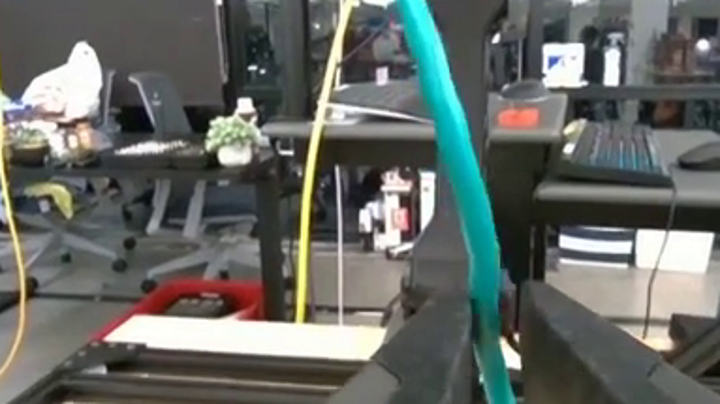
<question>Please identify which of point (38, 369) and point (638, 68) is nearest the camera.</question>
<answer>Point (38, 369)</answer>
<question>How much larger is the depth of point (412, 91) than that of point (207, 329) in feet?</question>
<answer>~1.1 ft</answer>
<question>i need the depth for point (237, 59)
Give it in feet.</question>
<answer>~11.4 ft</answer>
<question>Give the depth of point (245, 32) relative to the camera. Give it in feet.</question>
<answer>~11.4 ft</answer>
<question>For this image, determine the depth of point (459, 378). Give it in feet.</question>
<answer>~0.2 ft</answer>
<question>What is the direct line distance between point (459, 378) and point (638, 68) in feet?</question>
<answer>~12.0 ft</answer>
